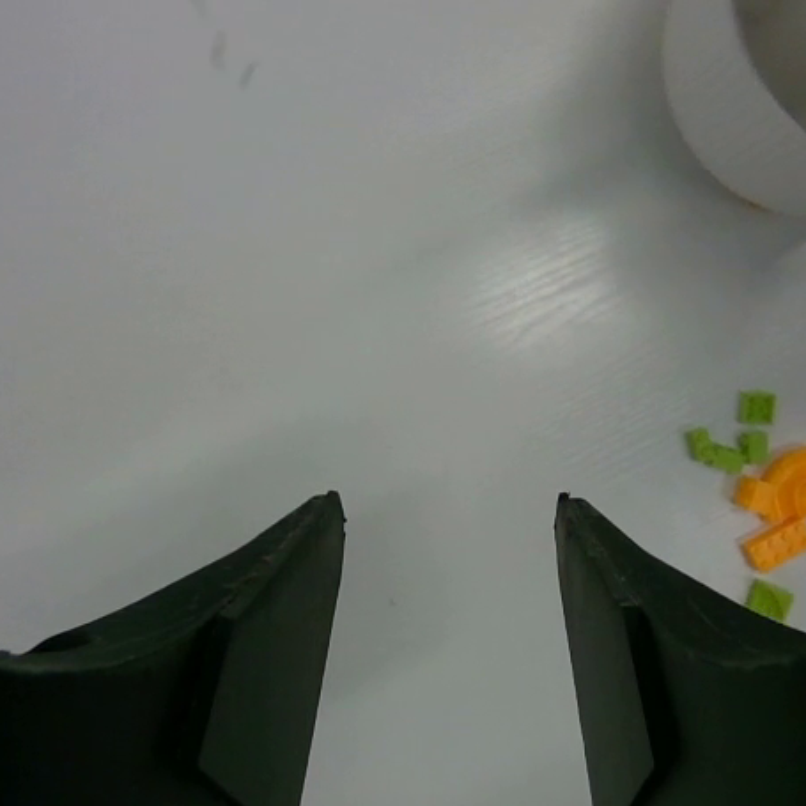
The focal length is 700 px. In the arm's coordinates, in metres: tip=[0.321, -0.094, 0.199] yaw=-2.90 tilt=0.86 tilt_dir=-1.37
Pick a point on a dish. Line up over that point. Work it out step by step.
Dish: at (755, 124)
Going straight down, the gripper lands at: (444, 459)
Error right in the image ≈ 0.119 m
Error up in the image ≈ 0.130 m
Image right, in the arm's axes = (cos(yaw), sin(yaw)) = (cos(-2.90), sin(-2.90)) = (-0.971, -0.239)
Image up, in the arm's axes = (-sin(yaw), cos(yaw)) = (0.239, -0.971)
Move = error right * image right + error up * image up = 0.119 * (-0.971, -0.239) + 0.130 * (0.239, -0.971) = (-0.084, -0.155) m
Target = tip + move = (0.321, -0.094) + (-0.084, -0.155) = (0.237, -0.249) m
Distance to move = sqrt((-0.084)^2 + (-0.155)^2) = 0.176 m
Already lined up (within 0.02 m)? 0.176 >= 0.02, so no
